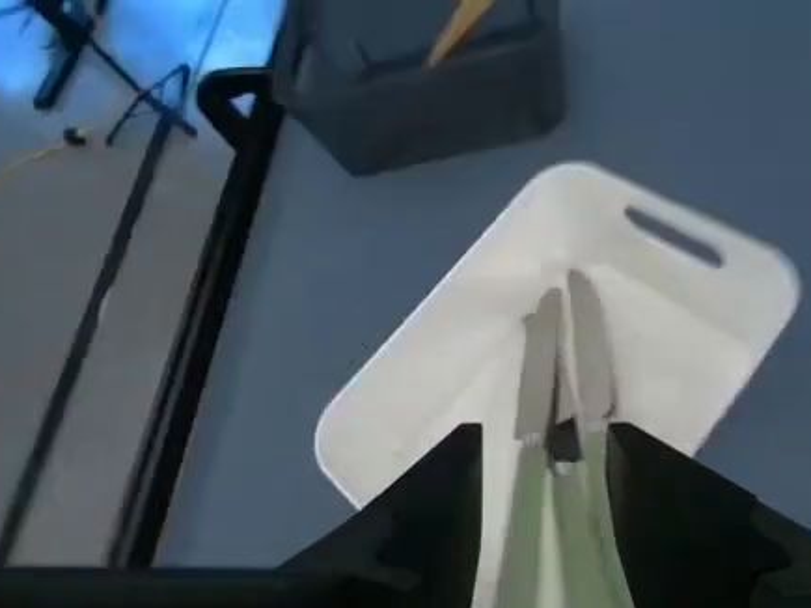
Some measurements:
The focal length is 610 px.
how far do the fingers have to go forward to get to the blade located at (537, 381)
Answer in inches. 7.2
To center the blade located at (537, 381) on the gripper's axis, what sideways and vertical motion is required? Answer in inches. 0.6 right, 2.6 down
